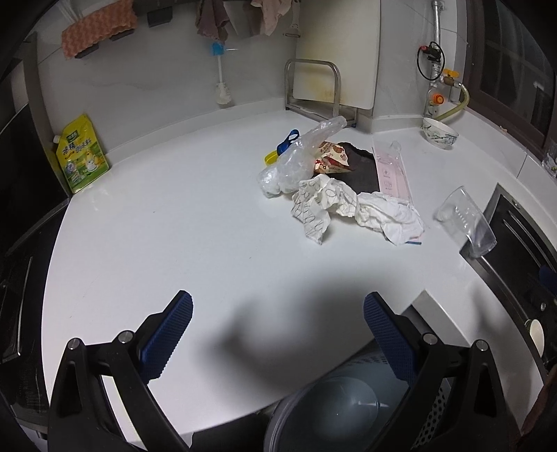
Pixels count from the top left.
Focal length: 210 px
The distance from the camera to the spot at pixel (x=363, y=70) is 314 millimeters.
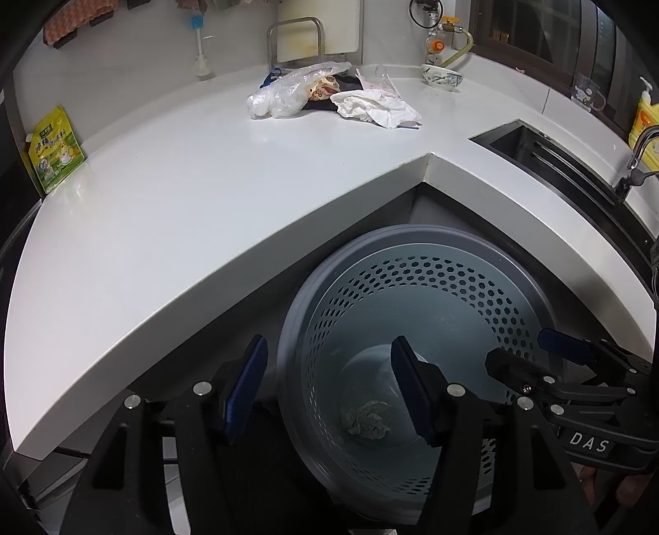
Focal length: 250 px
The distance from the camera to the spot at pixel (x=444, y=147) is 223 millimeters.
